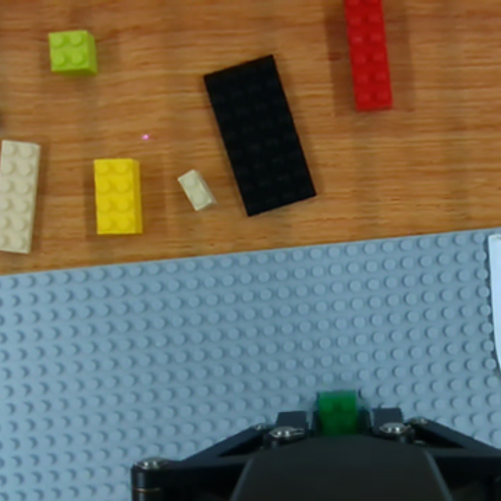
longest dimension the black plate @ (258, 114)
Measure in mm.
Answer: That's around 64 mm.
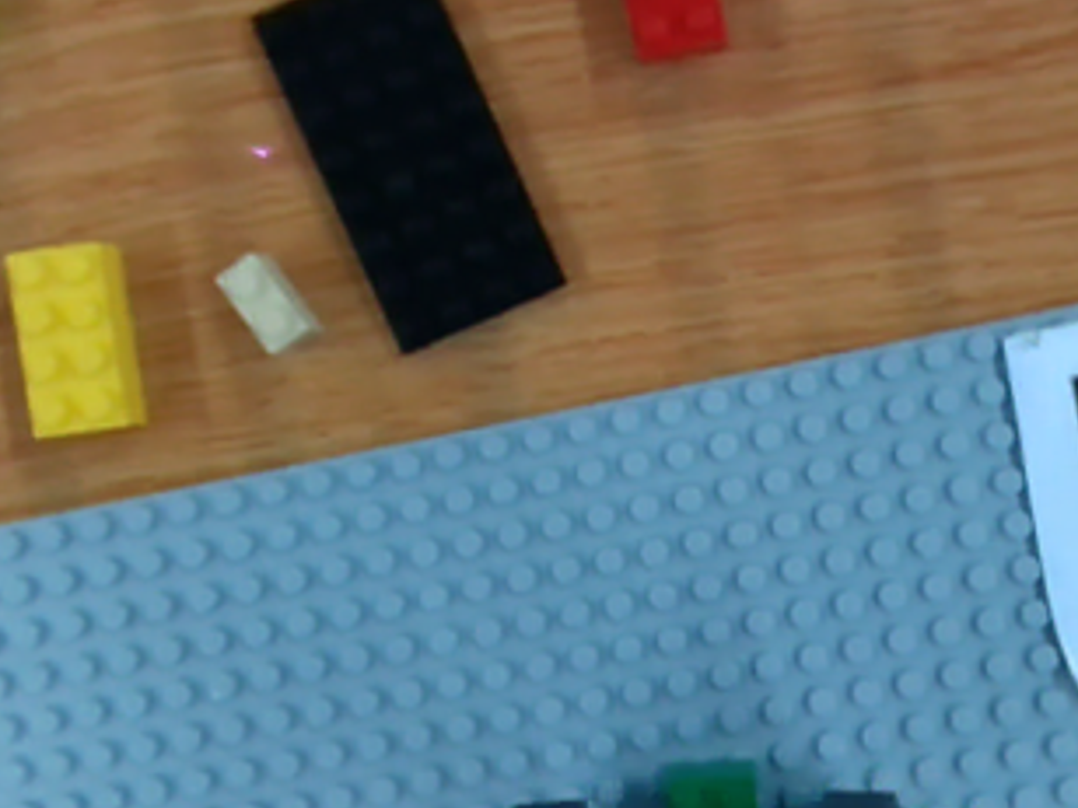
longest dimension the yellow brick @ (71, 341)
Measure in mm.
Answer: That's around 32 mm.
